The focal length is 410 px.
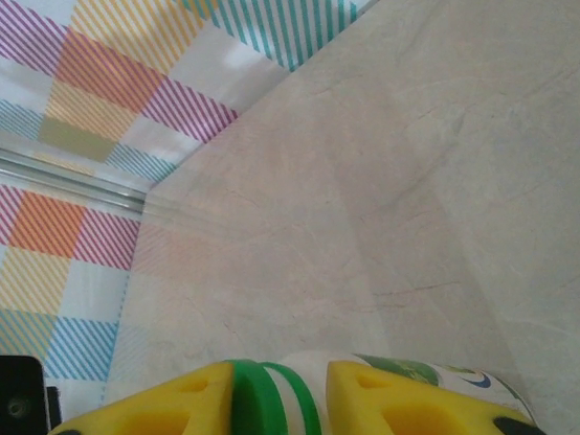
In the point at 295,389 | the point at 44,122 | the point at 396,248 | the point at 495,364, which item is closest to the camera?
the point at 295,389

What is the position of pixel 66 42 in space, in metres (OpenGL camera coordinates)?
(-0.198, 0.155, -0.363)

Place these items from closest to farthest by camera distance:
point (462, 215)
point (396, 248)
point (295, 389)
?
1. point (295, 389)
2. point (462, 215)
3. point (396, 248)

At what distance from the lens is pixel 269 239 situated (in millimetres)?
308

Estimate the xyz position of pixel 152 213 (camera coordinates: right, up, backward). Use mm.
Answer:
(-198, 5, -590)

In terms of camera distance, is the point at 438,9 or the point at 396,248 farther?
the point at 438,9

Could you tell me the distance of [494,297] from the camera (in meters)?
0.159

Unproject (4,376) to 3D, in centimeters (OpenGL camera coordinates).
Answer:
(-10.9, -6.1, -15.3)

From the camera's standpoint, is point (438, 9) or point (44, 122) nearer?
point (438, 9)

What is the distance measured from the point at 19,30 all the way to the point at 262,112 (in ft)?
0.727

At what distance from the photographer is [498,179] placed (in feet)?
0.565

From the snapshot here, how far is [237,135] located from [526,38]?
0.916ft

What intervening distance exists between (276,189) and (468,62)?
0.528ft

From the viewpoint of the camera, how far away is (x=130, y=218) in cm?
70.0

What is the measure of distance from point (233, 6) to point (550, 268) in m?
0.273

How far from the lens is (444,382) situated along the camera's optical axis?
0.116m

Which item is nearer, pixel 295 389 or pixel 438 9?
pixel 295 389

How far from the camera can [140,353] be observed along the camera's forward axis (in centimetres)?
47.2

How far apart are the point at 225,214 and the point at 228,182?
35 millimetres

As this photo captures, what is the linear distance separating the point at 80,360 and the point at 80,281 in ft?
0.388

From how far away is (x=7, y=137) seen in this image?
1.799 feet

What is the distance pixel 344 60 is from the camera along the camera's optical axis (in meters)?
0.292

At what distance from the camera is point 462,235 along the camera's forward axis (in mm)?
179
